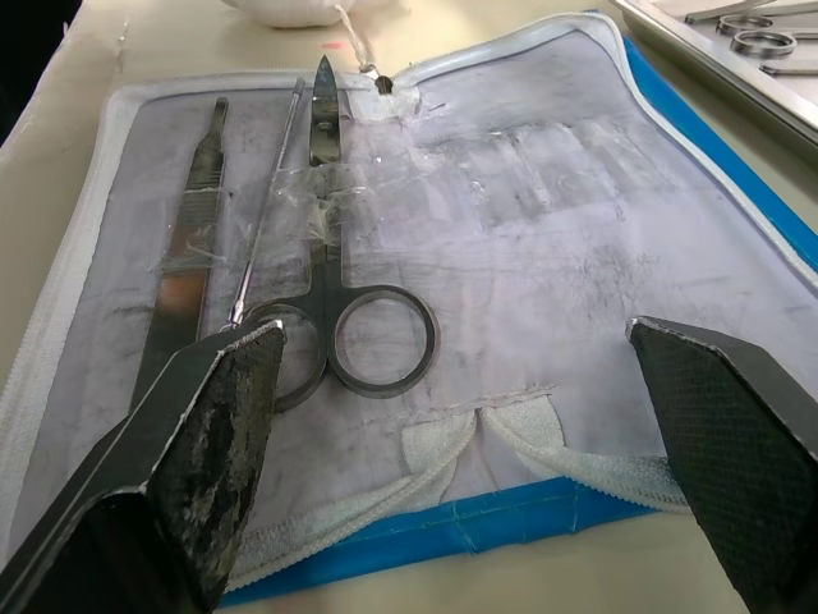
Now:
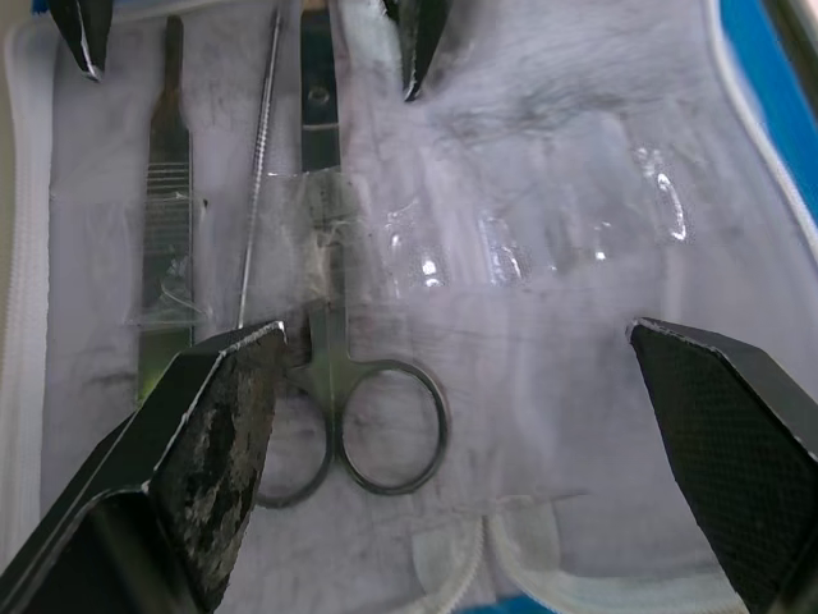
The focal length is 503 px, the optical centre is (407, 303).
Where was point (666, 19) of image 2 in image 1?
[599, 83]
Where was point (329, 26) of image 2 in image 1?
[336, 102]
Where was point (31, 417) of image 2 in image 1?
[54, 343]
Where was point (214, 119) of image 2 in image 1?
[244, 150]
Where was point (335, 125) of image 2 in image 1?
[338, 150]
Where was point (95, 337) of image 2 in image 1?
[124, 281]
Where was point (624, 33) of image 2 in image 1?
[567, 91]
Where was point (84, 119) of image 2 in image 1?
[145, 153]
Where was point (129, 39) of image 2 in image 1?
[188, 112]
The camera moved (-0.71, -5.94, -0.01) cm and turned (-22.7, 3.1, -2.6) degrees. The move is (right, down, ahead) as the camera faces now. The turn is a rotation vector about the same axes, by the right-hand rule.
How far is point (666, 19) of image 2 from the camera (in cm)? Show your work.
Same point in image 1: (599, 83)
Lens distortion: small
With the camera's turn undone = (599, 83) rotated by (22.7, -3.1, 2.6) degrees = (641, -200)
Shift in y = -200 - 19 = -219 px
Pixels from centre = -200 - 303 = -503 px
Depth = (focal length · move down - pixels from centre · move ahead) / shift = (503 · (-5.94) - (-503) · (-0.01)) / (-219) = (-2987.82 - 5.03) / (-219) = -2992.85 / (-219) = 13.7 cm
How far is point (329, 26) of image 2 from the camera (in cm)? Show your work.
Same point in image 1: (336, 102)
Lens distortion: small
With the camera's turn undone = (336, 102) rotated by (22.7, -3.1, 2.6) degrees = (299, -201)
Shift in y = -201 - 26 = -227 px
Pixels from centre = -201 - 303 = -504 px
Depth = (focal length · move down - pixels from centre · move ahead) / shift = (503 · (-5.94) - (-504) · (-0.01)) / (-227) = (-2987.82 - 5.04) / (-227) = -2992.86 / (-227) = 13.2 cm
